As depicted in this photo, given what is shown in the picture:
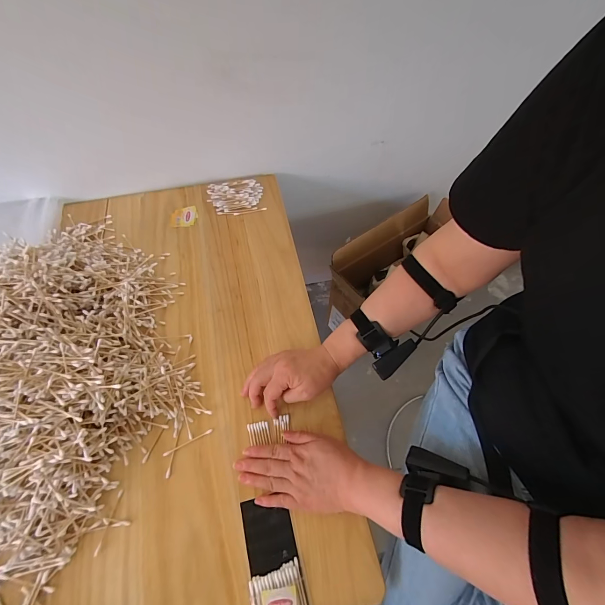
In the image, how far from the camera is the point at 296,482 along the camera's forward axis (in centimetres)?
38.8

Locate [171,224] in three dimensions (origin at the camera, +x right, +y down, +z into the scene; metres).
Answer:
(-0.269, -0.160, 0.632)

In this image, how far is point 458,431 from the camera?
0.384 metres

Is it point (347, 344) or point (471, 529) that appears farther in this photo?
point (347, 344)

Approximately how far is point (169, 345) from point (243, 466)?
224mm

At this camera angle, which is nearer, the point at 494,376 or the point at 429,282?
the point at 494,376

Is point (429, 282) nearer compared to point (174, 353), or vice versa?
point (429, 282)

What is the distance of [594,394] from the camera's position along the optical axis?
30.2 cm

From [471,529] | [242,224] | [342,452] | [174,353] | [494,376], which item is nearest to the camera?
[471,529]

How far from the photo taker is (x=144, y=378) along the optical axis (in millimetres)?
447

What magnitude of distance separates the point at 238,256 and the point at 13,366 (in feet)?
1.197

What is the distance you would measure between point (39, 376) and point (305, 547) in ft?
1.305

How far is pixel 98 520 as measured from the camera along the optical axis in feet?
1.270

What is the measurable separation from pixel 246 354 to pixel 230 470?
0.539ft

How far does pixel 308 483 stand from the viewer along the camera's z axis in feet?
1.265

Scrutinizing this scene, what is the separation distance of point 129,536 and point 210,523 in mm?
99

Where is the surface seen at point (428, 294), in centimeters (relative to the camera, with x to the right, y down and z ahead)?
(16.9, -1.1, 41.4)

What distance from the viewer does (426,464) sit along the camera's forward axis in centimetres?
36.6

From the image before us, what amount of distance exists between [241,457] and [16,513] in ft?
0.862

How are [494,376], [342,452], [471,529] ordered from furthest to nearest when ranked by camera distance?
[342,452], [494,376], [471,529]

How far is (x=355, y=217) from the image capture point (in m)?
0.927

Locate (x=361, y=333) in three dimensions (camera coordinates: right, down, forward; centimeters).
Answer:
(8.2, 4.3, 43.0)

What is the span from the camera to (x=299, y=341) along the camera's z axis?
0.505m
